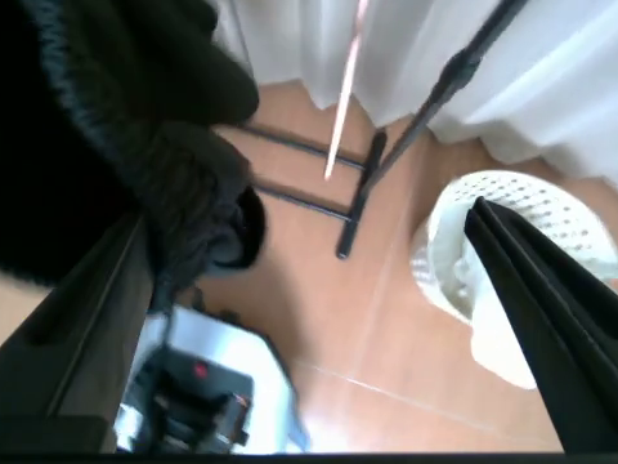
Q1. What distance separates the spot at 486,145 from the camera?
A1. around 129.8 cm

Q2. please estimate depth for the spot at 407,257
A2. around 130.2 cm

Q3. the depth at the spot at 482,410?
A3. around 126.5 cm

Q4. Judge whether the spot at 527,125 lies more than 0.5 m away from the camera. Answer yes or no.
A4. yes

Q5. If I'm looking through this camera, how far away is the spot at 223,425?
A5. around 99.4 cm

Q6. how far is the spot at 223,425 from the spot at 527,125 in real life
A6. around 106.0 cm

